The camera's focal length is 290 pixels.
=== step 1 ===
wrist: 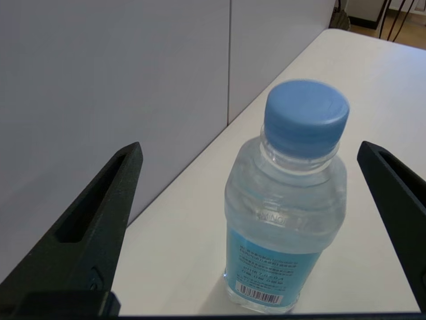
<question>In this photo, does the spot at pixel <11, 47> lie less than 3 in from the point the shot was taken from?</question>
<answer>no</answer>
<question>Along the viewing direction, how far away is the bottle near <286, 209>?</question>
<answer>5.2 in</answer>
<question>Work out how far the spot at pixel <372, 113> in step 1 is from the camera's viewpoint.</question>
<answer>15.7 in</answer>
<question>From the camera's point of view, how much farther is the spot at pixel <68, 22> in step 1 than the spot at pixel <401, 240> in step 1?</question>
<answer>2.8 in</answer>
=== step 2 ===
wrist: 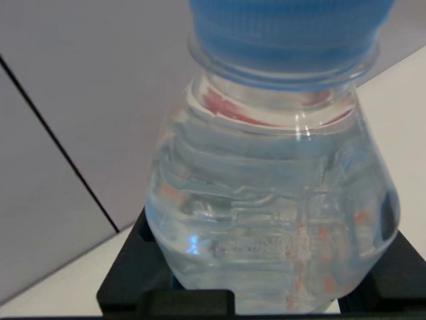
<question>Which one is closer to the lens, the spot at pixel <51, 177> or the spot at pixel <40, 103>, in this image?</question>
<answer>the spot at pixel <40, 103></answer>
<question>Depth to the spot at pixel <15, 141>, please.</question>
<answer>9.7 in</answer>
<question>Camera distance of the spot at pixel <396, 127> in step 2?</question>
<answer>17.4 in</answer>
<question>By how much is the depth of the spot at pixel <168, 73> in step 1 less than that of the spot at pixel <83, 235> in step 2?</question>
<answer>3.9 in</answer>
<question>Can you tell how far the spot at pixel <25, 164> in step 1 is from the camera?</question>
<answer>6.7 in</answer>
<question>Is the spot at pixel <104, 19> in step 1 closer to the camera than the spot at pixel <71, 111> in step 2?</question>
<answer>yes</answer>
